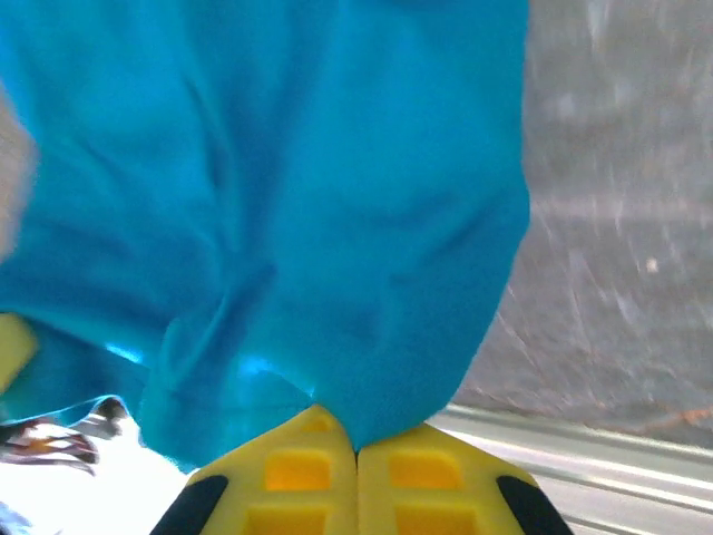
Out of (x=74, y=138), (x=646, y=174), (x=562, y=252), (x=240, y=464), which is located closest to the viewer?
(x=240, y=464)

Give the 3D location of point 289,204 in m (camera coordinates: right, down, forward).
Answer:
(-0.026, -0.022, 0.160)

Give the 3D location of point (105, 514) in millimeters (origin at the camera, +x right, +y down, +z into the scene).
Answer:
(-281, 275, 474)

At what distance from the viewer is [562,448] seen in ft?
0.596

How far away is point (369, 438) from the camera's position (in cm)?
7.5

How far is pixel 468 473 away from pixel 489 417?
134mm

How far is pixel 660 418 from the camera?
6.22 inches

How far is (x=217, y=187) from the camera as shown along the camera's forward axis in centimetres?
16.8

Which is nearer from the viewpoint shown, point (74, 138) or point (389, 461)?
point (389, 461)

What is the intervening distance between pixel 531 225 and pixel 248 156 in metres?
0.101

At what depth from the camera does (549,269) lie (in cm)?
14.5

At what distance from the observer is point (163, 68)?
0.509 ft

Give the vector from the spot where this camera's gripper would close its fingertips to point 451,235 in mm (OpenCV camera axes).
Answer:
(29, -44, 47)

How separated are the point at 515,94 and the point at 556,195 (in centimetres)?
3.3

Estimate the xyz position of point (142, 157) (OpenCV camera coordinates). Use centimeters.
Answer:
(-8.9, -4.3, 17.6)

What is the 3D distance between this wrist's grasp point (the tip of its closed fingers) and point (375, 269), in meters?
0.067

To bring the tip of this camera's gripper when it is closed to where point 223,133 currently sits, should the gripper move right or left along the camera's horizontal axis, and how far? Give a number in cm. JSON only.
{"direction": "left", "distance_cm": 5.0}

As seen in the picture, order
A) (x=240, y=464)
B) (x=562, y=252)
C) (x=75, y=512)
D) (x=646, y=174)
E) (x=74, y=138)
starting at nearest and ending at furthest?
(x=240, y=464) → (x=646, y=174) → (x=562, y=252) → (x=74, y=138) → (x=75, y=512)

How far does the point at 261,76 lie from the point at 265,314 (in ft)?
0.288

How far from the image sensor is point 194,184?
17.1cm

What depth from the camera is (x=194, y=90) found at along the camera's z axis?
15.4 cm

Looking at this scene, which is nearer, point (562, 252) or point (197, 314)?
point (562, 252)

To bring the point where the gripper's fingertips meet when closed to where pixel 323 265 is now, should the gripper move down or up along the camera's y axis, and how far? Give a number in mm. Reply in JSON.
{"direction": "up", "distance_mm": 34}

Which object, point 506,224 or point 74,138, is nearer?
point 506,224

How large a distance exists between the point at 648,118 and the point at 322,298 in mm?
114

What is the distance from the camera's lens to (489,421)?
7.46 inches
